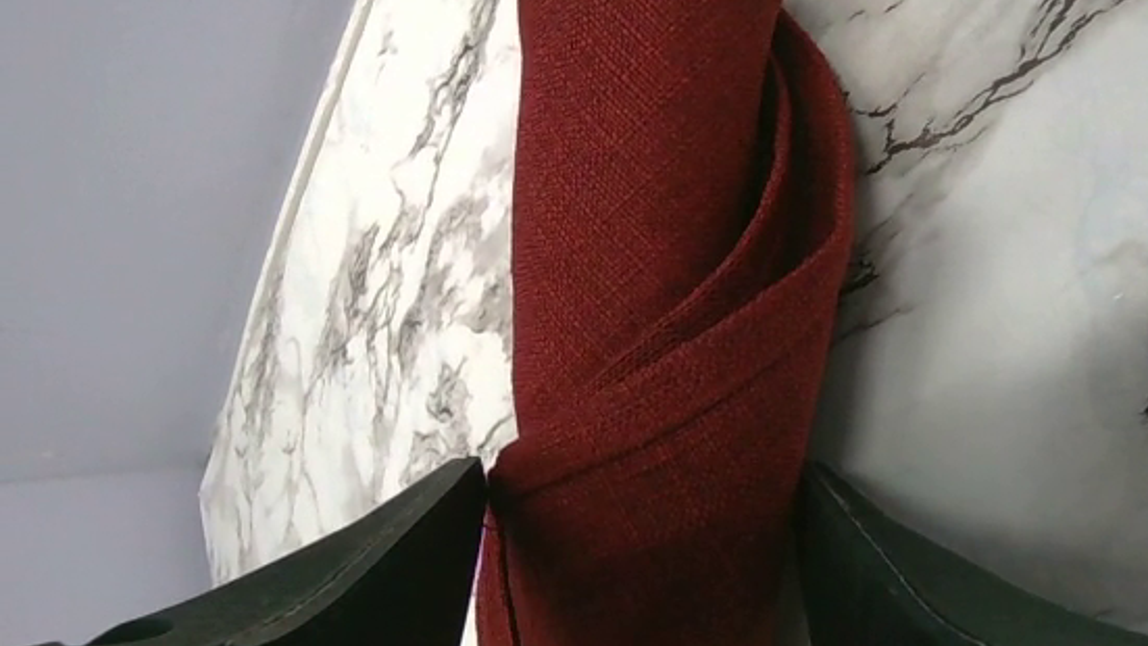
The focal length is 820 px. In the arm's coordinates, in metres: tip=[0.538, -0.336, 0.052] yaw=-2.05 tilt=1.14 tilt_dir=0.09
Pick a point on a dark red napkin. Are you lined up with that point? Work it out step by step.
Dark red napkin: at (682, 171)
Going straight down, the gripper lands at: (637, 477)
Gap right in the picture ≈ 0.024 m
Gap up in the picture ≈ 0.050 m
Picture right, in the arm's axes = (cos(yaw), sin(yaw)) = (cos(-2.05), sin(-2.05)) = (-0.461, -0.887)
Picture up, in the arm's axes = (-sin(yaw), cos(yaw)) = (0.887, -0.461)
Move = gap right · picture right + gap up · picture up = 0.024 · (-0.461, -0.887) + 0.050 · (0.887, -0.461) = (0.033, -0.044) m
Goal = tip + move = (0.538, -0.336) + (0.033, -0.044) = (0.571, -0.380) m
Length of the move = √(0.033² + (-0.044)²) = 0.055 m
Lined up (within 0.02 m)? 0.055 ≥ 0.02, so no
